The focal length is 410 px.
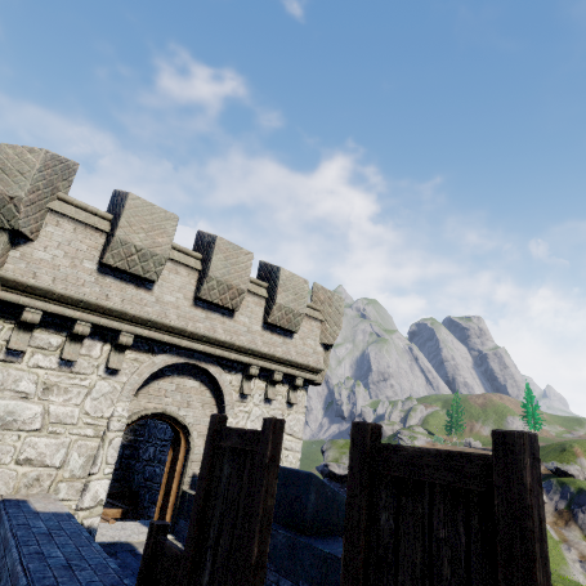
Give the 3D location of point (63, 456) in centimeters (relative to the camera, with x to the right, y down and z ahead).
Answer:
(-480, 342, 929)

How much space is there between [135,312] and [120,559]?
5040mm

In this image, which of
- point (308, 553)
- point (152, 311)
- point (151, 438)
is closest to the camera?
point (308, 553)

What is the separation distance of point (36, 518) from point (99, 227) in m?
5.79

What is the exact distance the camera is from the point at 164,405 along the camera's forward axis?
1138cm

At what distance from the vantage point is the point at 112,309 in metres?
9.83

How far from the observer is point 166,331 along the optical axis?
1083 cm

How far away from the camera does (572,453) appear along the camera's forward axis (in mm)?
59376

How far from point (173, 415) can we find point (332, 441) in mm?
54707

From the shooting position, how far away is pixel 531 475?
1.72m

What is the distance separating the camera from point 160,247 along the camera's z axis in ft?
33.8

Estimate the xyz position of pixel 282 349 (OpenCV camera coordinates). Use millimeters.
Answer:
(-300, 1796, 13478)

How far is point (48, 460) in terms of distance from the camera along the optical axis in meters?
9.09

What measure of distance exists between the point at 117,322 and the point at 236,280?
3.26 m

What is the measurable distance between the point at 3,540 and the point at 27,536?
2.10 feet

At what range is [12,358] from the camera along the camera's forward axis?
8.84 m

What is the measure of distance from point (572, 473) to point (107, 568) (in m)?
64.8

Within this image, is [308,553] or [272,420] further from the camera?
[308,553]

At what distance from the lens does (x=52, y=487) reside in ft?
29.8

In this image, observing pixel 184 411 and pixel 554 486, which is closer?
pixel 184 411

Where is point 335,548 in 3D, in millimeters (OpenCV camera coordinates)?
(700, 4058, 6854)

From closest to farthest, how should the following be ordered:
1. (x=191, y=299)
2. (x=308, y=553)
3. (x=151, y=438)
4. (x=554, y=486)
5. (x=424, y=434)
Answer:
1. (x=308, y=553)
2. (x=191, y=299)
3. (x=151, y=438)
4. (x=554, y=486)
5. (x=424, y=434)

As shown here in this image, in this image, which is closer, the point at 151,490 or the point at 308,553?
the point at 308,553
